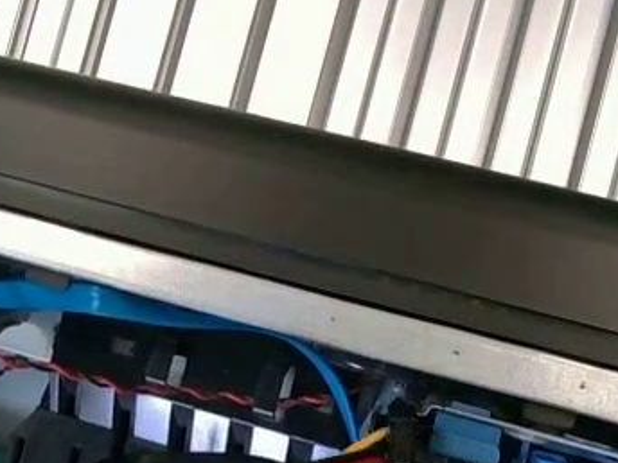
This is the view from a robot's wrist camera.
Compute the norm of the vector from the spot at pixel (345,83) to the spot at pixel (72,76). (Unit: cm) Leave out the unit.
18.5
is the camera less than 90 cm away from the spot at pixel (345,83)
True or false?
true
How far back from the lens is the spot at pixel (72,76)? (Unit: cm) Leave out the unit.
18.5
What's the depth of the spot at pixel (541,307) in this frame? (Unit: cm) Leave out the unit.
15.0
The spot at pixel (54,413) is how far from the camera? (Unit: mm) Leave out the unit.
245
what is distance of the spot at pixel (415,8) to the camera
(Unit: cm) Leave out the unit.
35.1
